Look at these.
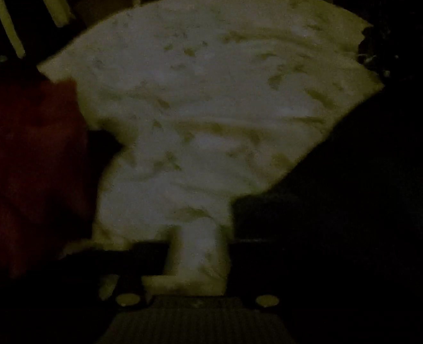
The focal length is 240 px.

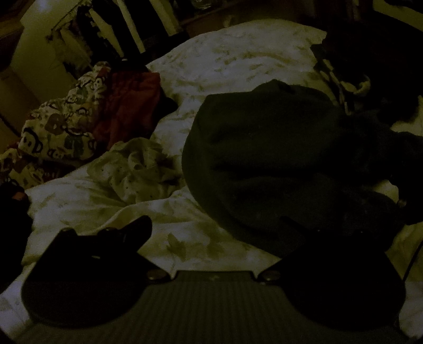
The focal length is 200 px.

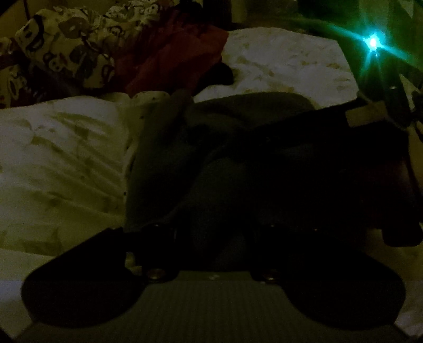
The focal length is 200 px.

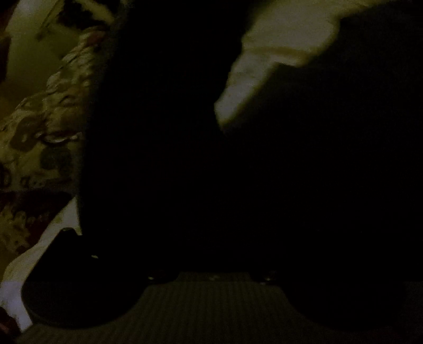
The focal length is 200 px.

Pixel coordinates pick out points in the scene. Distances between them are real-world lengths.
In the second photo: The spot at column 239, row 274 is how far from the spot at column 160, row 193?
The actual distance between the spot at column 160, row 193 and the spot at column 239, row 274 is close to 33.4cm.
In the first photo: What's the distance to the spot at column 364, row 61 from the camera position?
The range from the camera to the spot at column 364, row 61 is 31.5cm.
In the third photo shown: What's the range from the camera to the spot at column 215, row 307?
The distance from the camera to the spot at column 215, row 307 is 4.7cm.
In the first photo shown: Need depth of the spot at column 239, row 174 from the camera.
The camera is separated from the spot at column 239, row 174 by 26.7cm.
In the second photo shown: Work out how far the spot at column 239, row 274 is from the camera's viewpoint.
The photo places the spot at column 239, row 274 at a depth of 6.6cm.
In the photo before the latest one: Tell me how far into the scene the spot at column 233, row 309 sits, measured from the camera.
The camera depth at the spot at column 233, row 309 is 4.6cm.
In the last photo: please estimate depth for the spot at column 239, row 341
The estimated depth of the spot at column 239, row 341 from the camera is 3.6cm.
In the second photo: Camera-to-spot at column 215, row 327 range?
Looking through the camera, the spot at column 215, row 327 is about 4.2cm away.
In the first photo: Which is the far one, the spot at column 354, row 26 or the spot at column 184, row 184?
Ranking the spot at column 354, row 26 and the spot at column 184, row 184 by depth, the farther comes out as the spot at column 354, row 26.
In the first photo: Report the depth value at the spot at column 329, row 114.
In camera coordinates, the spot at column 329, row 114 has a depth of 27.1cm.
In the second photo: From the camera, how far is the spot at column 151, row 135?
Relative to the camera, the spot at column 151, row 135 sits at a depth of 57.2cm.
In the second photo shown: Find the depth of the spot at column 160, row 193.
The camera sees the spot at column 160, row 193 at a depth of 38.3cm.
